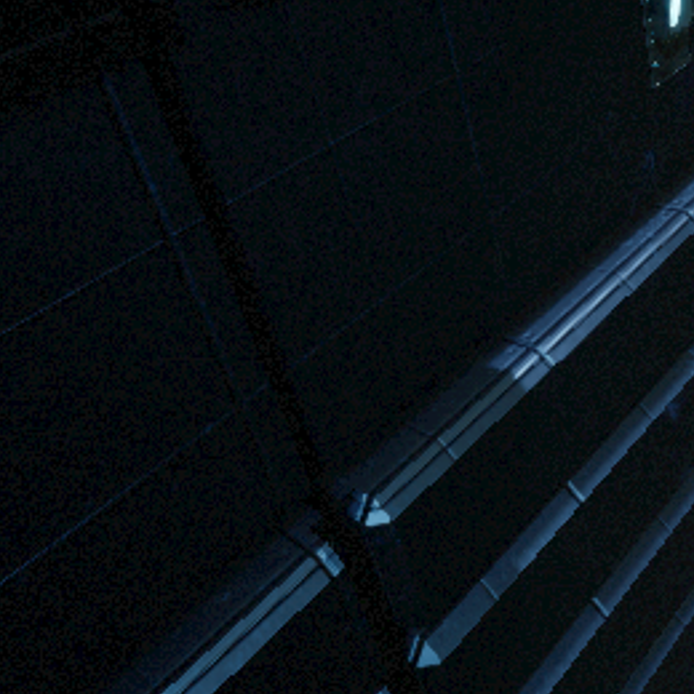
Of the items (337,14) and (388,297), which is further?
(388,297)

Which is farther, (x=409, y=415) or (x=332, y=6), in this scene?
(x=409, y=415)

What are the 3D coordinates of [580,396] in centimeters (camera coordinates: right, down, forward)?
(125, 24, 454)

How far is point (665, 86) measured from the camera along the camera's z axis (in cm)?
471

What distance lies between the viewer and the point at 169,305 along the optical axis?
10.0ft

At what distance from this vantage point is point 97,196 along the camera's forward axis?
277 cm

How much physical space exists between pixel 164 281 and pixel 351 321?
35.5 inches

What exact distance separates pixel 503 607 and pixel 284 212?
2.47m

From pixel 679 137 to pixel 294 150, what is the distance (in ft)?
9.42

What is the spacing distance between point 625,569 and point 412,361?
2.48 meters

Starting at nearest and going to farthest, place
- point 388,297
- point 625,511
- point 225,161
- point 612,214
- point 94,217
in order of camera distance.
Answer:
point 94,217 < point 225,161 < point 388,297 < point 612,214 < point 625,511

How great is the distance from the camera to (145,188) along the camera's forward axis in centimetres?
287

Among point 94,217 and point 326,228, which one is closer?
point 94,217

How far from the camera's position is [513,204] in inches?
162

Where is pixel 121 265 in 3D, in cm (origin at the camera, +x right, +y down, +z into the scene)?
(-74, -29, 290)

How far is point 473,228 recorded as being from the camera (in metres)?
3.96

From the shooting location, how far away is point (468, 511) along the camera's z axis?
415 centimetres

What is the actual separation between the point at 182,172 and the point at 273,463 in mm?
1265

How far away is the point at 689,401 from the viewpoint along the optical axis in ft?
17.7

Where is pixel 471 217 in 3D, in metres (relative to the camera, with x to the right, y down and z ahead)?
(0.59, -0.62, 3.93)

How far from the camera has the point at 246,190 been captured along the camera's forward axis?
3.12 meters

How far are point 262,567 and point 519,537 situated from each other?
157 centimetres

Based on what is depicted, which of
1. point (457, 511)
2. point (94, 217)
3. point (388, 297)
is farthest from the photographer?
point (457, 511)
